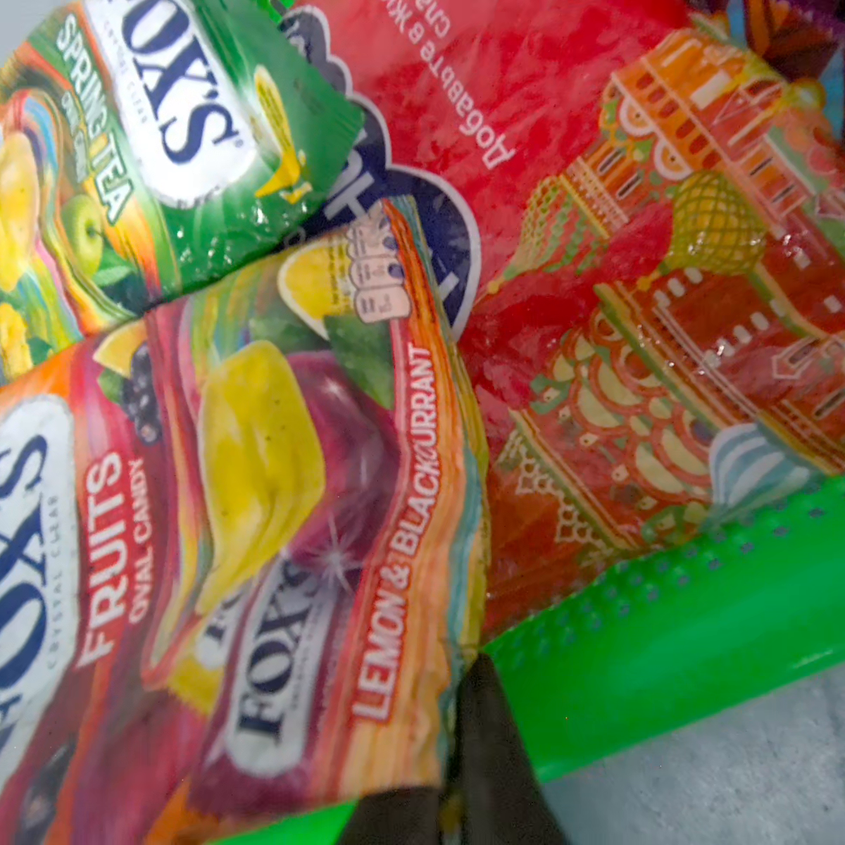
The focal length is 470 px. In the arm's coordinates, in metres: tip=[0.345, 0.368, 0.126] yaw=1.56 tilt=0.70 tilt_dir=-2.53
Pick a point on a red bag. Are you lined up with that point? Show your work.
Red bag: pixel (702, 293)
Spot straight below the gripper: (440, 683)
Error right in the image ≈ 0.050 m
Error up in the image ≈ 0.080 m
Image right, in the arm's axes = (cos(yaw), sin(yaw)) = (cos(1.56), sin(1.56)) = (0.011, 1.000)
Image up, in the arm's axes = (-sin(yaw), cos(yaw)) = (-1.000, 0.011)
Move = error right * image right + error up * image up = 0.050 * (0.011, 1.000) + 0.080 * (-1.000, 0.011) = (-0.079, 0.051) m
Goal = tip + move = (0.345, 0.368) + (-0.079, 0.051) = (0.266, 0.419) m
Length of the move = sqrt((-0.079)^2 + 0.051^2) = 0.094 m
Lined up (within 0.02 m)? 0.094 >= 0.02, so no
